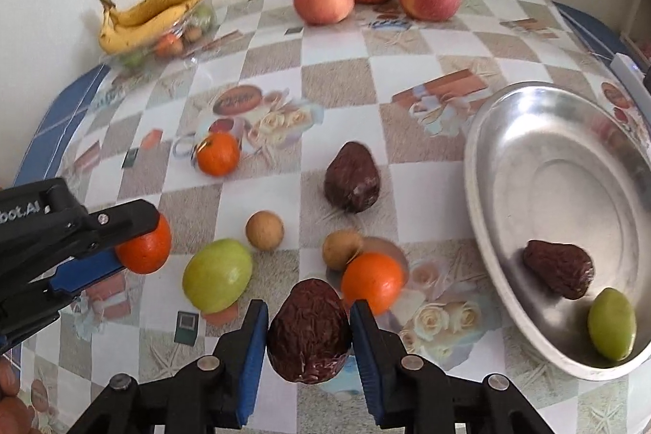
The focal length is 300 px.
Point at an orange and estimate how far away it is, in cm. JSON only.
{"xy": [372, 278], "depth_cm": 14.9}
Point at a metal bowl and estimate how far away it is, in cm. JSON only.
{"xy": [551, 168], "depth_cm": 17.4}
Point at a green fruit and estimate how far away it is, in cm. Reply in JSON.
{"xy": [217, 274], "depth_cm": 16.6}
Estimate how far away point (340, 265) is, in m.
0.173
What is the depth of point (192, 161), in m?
0.250
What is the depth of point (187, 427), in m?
0.053
